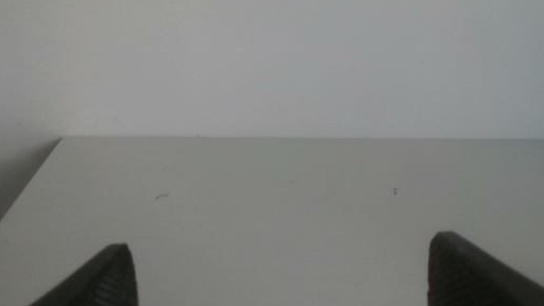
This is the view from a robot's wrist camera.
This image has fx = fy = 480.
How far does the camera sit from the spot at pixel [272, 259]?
0.442m
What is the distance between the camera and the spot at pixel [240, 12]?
0.589m
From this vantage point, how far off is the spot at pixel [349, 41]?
0.613m
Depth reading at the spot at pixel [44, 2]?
0.570m
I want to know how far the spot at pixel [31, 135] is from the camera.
0.646m
